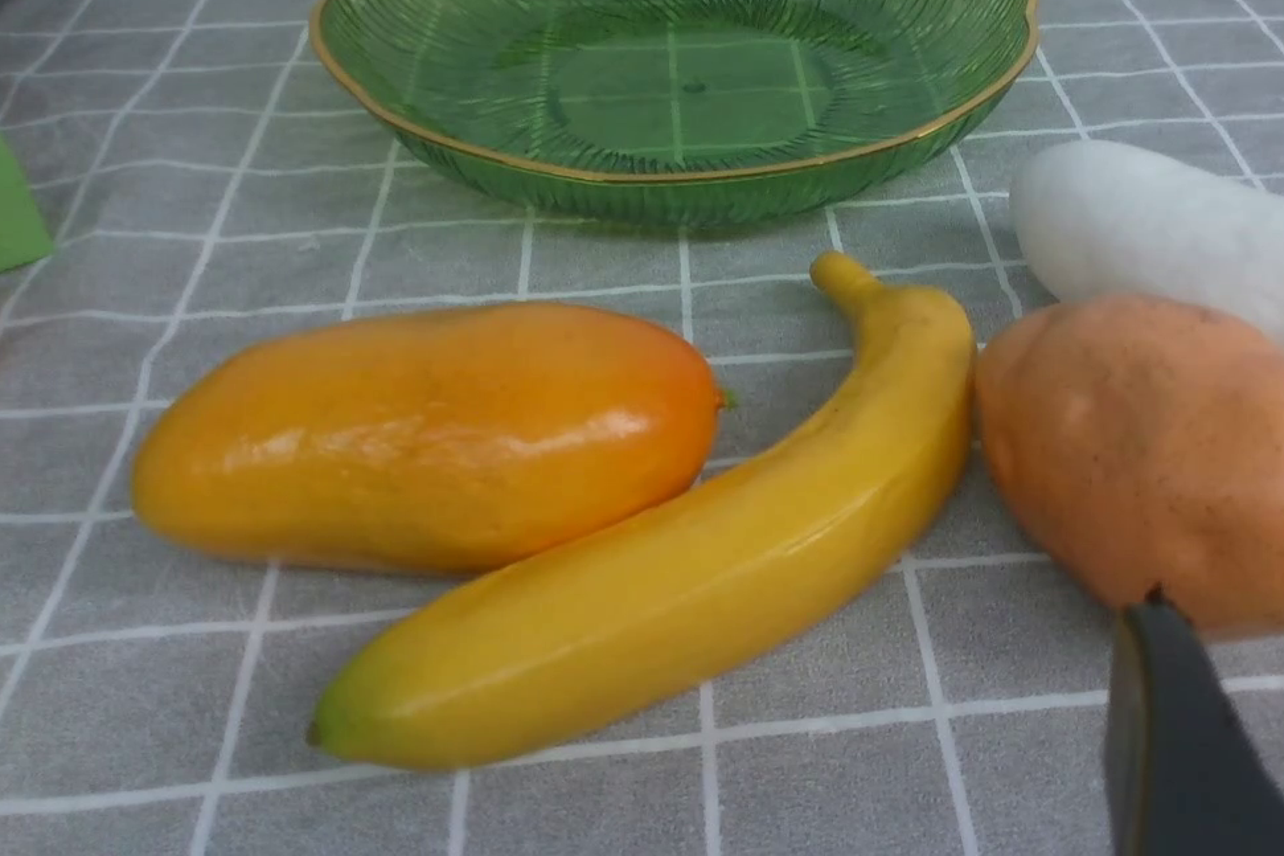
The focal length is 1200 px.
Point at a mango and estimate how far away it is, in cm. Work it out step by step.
Location: (426, 433)
Edges: (132, 465), (716, 421)
Span in pixels = √((716 - 132)² + (465 - 421)²) = 586 px
Real span ≈ 11.9 cm
Distance = focal length · real span / span in pixels = 1200 · 11.9 / 586 = 24.4 cm
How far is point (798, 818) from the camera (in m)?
0.231
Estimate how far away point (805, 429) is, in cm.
26.8
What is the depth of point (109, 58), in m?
0.469
